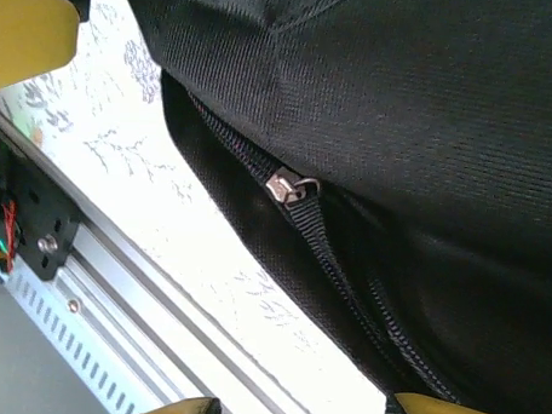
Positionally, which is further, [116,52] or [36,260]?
[36,260]

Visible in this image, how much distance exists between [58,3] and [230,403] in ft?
0.80

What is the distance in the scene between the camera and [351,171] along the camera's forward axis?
4.82 inches

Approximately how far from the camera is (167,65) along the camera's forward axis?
0.14 meters

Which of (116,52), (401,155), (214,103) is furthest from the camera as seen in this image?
(116,52)

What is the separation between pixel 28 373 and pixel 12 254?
107 millimetres

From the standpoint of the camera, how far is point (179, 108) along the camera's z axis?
16.1cm

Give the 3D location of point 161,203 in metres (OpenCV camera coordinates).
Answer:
(-0.074, -0.002, 0.311)

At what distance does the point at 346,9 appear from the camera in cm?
12.1

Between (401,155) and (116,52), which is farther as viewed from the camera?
(116,52)

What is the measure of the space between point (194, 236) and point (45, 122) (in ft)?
0.55

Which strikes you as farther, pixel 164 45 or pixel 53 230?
pixel 53 230

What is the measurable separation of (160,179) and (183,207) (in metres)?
0.03

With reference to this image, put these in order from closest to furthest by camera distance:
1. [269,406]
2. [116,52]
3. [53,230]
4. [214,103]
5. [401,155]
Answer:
[401,155]
[214,103]
[269,406]
[116,52]
[53,230]

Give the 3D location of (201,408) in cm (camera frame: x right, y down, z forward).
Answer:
(-1.3, 3.5, 8.1)

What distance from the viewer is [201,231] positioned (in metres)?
0.29

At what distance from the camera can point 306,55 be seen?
123mm

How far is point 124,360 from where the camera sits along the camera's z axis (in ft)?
1.12

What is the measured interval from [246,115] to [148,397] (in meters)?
0.27

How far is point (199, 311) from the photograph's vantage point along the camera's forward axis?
29.9 cm

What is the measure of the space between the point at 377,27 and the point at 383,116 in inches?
0.89

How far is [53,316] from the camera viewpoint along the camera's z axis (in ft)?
1.26

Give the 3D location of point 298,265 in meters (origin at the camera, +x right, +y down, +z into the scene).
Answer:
(0.007, 0.018, 0.146)
